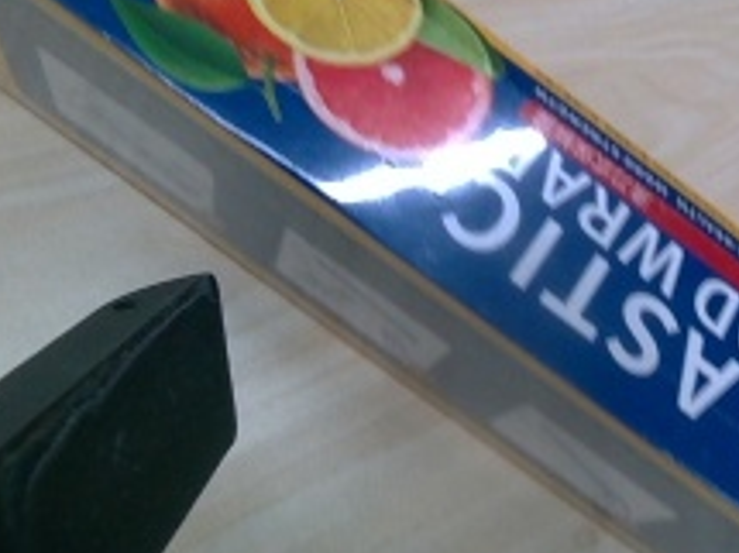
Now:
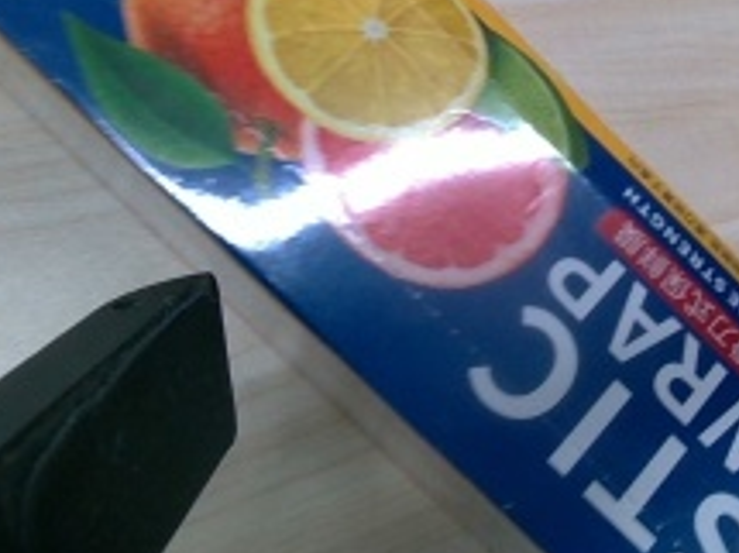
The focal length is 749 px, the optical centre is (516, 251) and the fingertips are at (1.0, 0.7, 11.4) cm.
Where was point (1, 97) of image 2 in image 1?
[8, 102]
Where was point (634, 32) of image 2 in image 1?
[524, 23]
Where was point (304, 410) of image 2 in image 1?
[292, 334]
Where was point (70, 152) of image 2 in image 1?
[73, 141]
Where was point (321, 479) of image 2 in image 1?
[303, 395]
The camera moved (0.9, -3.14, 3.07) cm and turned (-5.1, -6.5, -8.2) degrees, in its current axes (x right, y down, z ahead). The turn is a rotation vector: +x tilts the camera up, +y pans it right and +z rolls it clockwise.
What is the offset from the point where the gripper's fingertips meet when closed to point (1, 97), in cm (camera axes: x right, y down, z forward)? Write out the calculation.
Match in image 1: (8, 102)
Lens distortion: small
With the camera's turn undone = (8, 102) rotated by (5.1, 6.5, 8.2) degrees = (142, -19)
Shift in x = 142 - 1 = 141 px
Pixels from centre = 142 - 516 = -374 px
Depth = (focal length * move right - pixels from centre * move ahead) / shift = (749 * 0.9 - (-374) * 3.07) / 141 = (674.1 - (-1148.18)) / 141 = 1822.28 / 141 = 12.9 cm
Right of the camera = (x - centre x) * depth / focal length = (1 - 516) * 12.9 / 749 = -8.9 cm
Down from the camera = (y - centre y) * depth / focal length = (97 - 251) * 12.9 / 749 = -2.7 cm
Offset = (right, down, depth) - fingertips = (-8.9, -2.7, 12.9) - (1.0, 0.7, 11.4) = (-9.9, -3.4, 1.5) cm
Would the fingertips close on that exact spot? no
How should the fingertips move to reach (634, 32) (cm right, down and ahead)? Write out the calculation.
Match in image 1: (524, 23)
Lens distortion: small
With the camera's turn undone = (524, 23) rotated by (5.1, 6.5, 8.2) degrees = (650, -45)
Shift in y = -45 - 32 = -77 px
Pixels from centre = -45 - 251 = -296 px
Depth = (focal length * move down - pixels from centre * move ahead) / shift = (749 * (-3.14) - (-296) * 3.07) / (-77) = (-2351.86 - (-908.72)) / (-77) = -1443.14 / (-77) = 18.7 cm
Right of the camera = (x - centre x) * depth / focal length = (634 - 516) * 18.7 / 749 = 2.9 cm
Down from the camera = (y - centre y) * depth / focal length = (32 - 251) * 18.7 / 749 = -5.5 cm
Offset = (right, down, depth) - fingertips = (2.9, -5.5, 18.7) - (1.0, 0.7, 11.4) = (1.9, -6.2, 7.3) cm
Would the fingertips close on that exact spot? no
